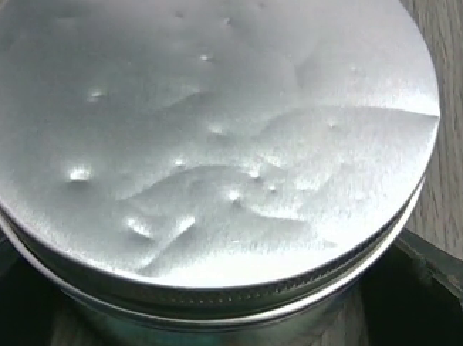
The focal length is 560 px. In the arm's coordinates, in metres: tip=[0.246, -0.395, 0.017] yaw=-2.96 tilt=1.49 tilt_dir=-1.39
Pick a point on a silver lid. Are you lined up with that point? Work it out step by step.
Silver lid: pixel (202, 111)
Going straight down, the gripper lands at: (211, 224)
Error right in the image ~ 0.002 m
Error up in the image ~ -0.012 m, ignoring height (the point only appears above the landing spot because of the viewpoint)
Image right, in the arm's axes = (cos(yaw), sin(yaw)) = (cos(-2.96), sin(-2.96)) = (-0.984, -0.181)
Image up, in the arm's axes = (-sin(yaw), cos(yaw)) = (0.181, -0.984)
Move = error right * image right + error up * image up = 0.002 * (-0.984, -0.181) + (-0.012) * (0.181, -0.984) = (-0.004, 0.011) m
New position = tip + move = (0.246, -0.395) + (-0.004, 0.011) = (0.242, -0.384) m
Distance to move = sqrt((-0.004)**2 + 0.011**2) = 0.012 m
Lined up (within 0.02 m)? 0.012 < 0.02, so yes
